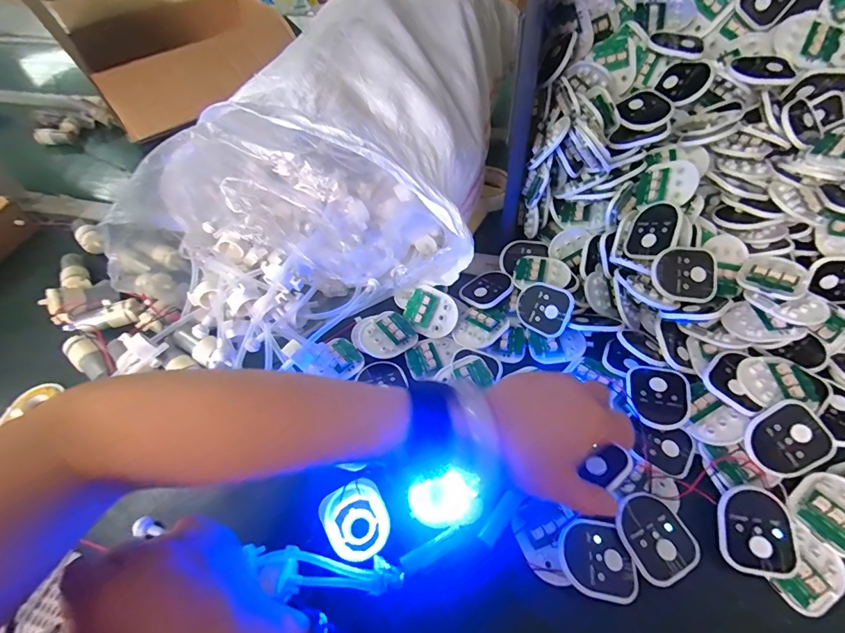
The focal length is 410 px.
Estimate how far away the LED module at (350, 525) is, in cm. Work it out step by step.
Endpoints: (340, 487), (372, 557)
Physical span ≈ 6.1 cm
Span in the image = √((372 − 340)² + (557 − 487)²) = 77 px
Distance from the camera = focal length × physical span / span in the image = 410 × 6.1 / 77 = 32.5 cm
